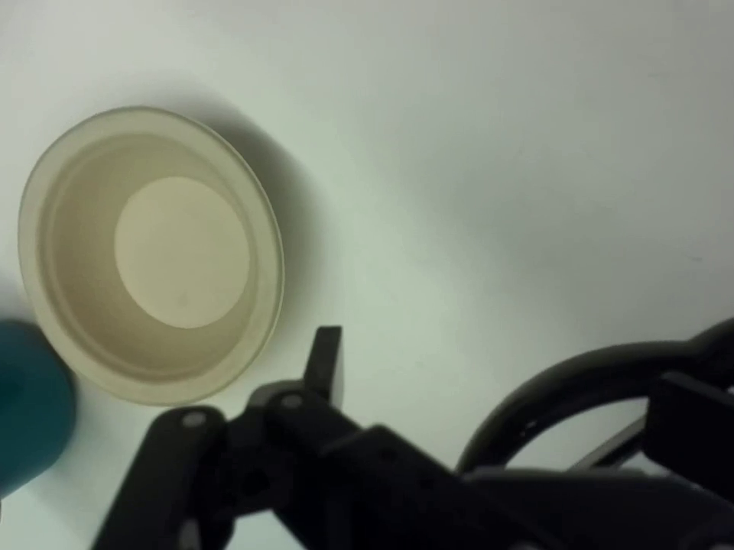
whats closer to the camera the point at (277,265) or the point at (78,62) The point at (277,265).
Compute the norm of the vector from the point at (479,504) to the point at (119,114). It comes to 10.9 in.
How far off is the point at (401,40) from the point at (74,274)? They're about 8.9 in apart.
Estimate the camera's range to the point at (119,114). Depth: 11.3 in.
